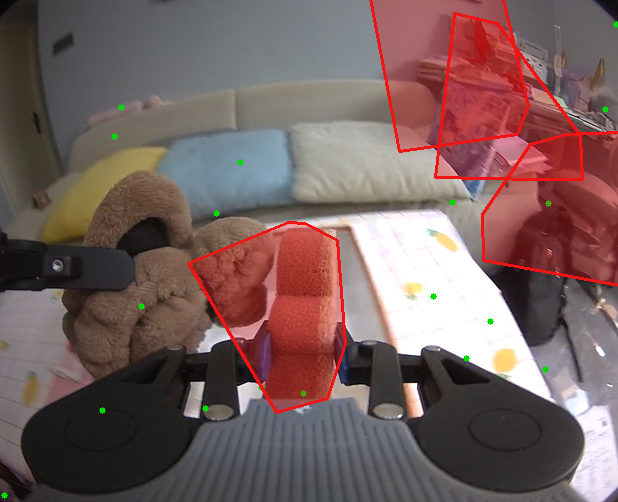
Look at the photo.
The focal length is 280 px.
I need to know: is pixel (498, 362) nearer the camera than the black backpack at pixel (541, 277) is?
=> Yes
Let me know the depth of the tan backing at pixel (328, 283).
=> 0.134 m
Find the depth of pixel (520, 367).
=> 0.305 m
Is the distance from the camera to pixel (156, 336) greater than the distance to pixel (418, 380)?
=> Yes
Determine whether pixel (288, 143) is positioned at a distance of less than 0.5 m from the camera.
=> No
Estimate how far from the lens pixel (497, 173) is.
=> 0.692 m
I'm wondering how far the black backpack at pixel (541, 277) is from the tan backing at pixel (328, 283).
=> 0.827 m
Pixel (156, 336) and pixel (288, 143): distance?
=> 0.743 m
